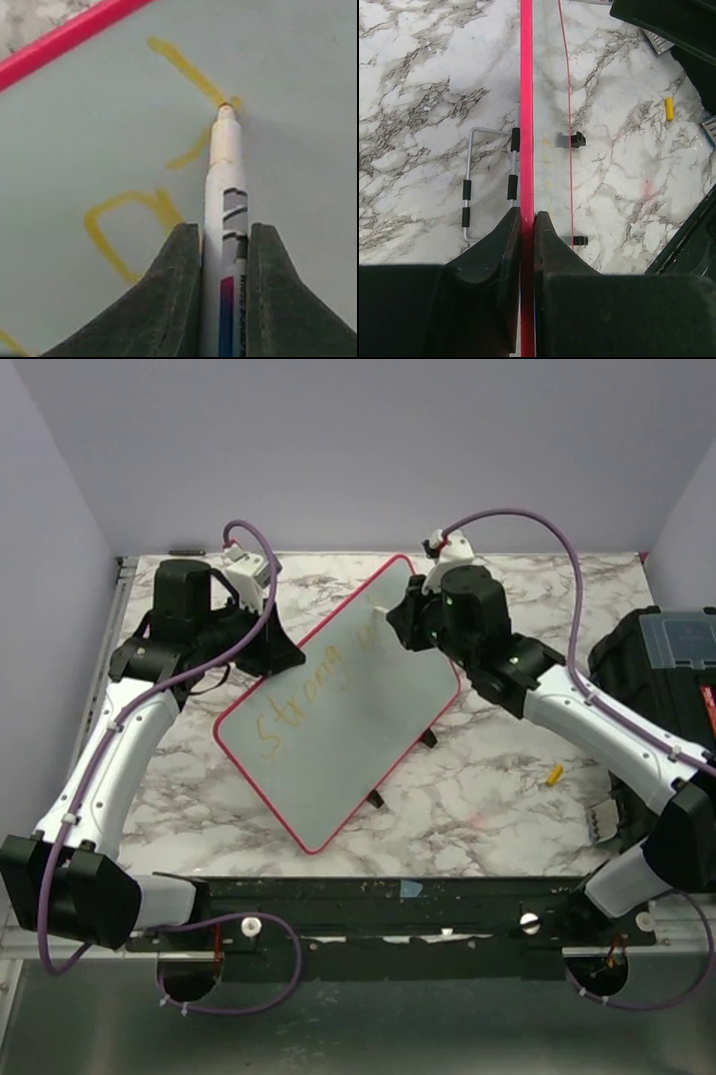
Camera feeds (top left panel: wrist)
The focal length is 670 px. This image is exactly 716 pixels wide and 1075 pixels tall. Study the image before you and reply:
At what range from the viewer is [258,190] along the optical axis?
19.8 cm

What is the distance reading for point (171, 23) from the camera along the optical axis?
166 mm

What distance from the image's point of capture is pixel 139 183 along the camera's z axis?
0.625 ft

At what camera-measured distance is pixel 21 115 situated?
177mm

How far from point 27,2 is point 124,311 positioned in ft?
1.611

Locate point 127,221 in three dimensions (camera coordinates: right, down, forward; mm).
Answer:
(-14, 12, 197)

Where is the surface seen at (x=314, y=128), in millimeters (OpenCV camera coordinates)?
(39, -14, 186)

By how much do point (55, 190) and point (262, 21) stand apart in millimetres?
72

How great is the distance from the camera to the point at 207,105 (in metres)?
0.179

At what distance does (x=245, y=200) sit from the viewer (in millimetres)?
150

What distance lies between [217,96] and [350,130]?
0.041 meters

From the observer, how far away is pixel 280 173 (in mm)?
194

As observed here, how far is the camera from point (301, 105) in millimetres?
181

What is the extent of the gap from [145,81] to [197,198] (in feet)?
0.135

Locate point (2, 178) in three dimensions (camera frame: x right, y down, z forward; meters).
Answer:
(-0.046, 0.000, 0.185)

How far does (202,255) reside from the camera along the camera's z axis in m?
0.126

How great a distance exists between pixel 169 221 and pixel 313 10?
0.074 metres

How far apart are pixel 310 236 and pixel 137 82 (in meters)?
0.078
